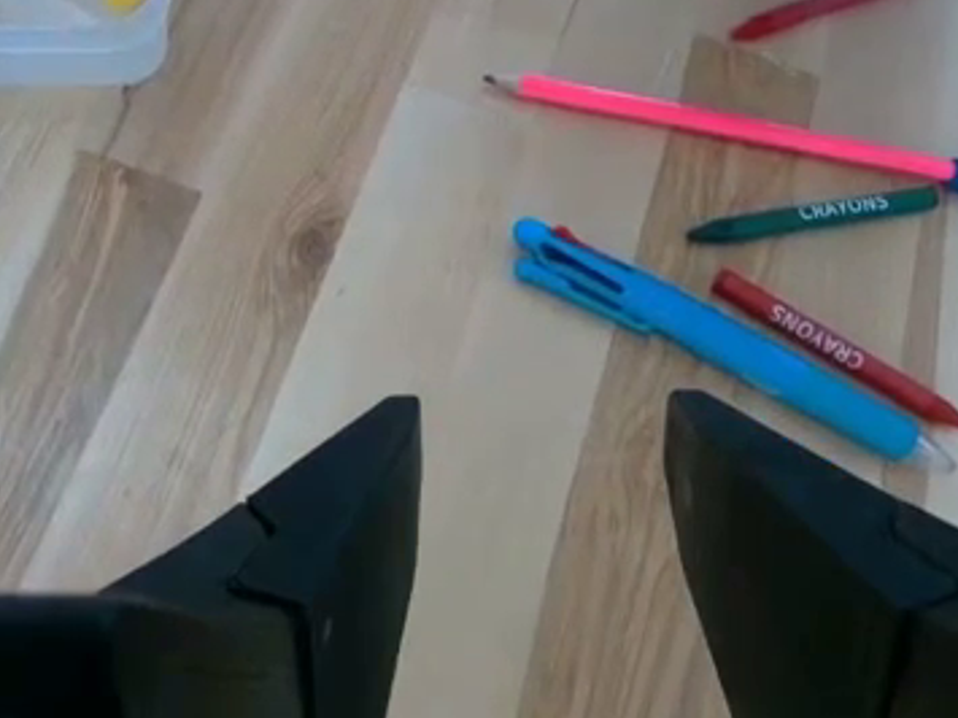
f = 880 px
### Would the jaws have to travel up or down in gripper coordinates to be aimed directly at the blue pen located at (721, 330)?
Down.

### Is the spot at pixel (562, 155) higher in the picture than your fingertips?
Yes.

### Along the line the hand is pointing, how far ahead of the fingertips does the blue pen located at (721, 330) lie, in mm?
142 mm.

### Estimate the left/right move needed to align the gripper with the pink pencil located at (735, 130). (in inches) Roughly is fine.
3 in right.

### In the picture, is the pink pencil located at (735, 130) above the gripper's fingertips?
Yes.

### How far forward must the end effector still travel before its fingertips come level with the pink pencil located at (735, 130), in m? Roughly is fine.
0.19 m.

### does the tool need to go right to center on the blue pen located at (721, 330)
Yes.

